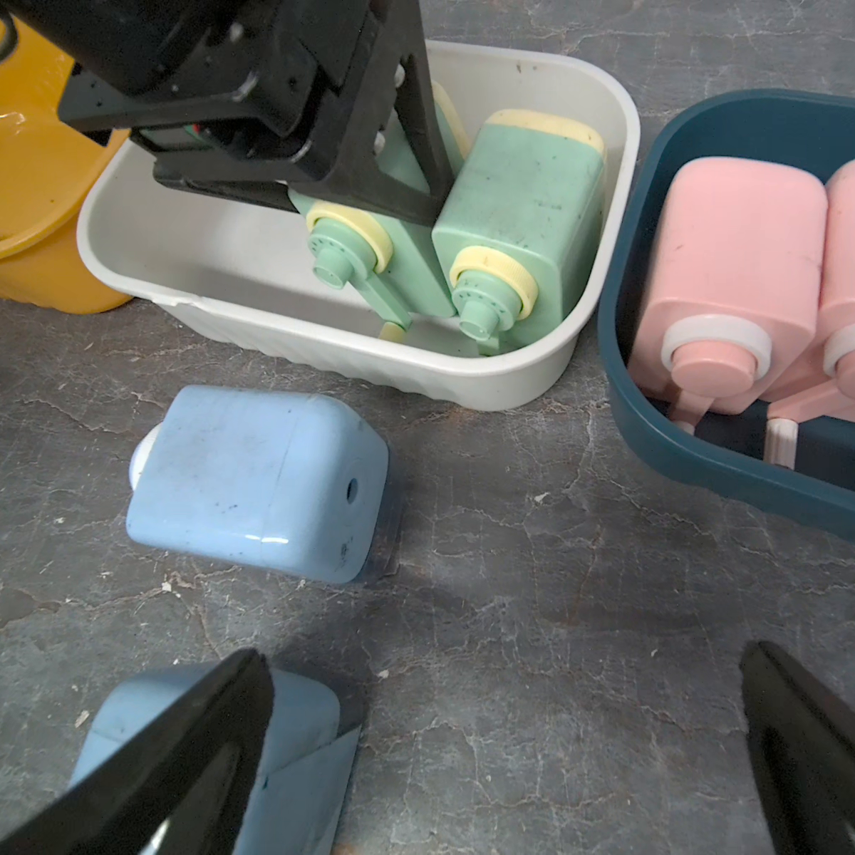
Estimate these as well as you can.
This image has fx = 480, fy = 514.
Compared with the dark blue tray at pixel x=735, y=126, is the white bin at pixel x=208, y=256 further right or left in the photo? Answer in JSON. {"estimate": "left"}
To get to the white bin at pixel x=208, y=256, does the dark blue tray at pixel x=735, y=126 need to travel up or down in the frame? Answer in JSON. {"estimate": "down"}
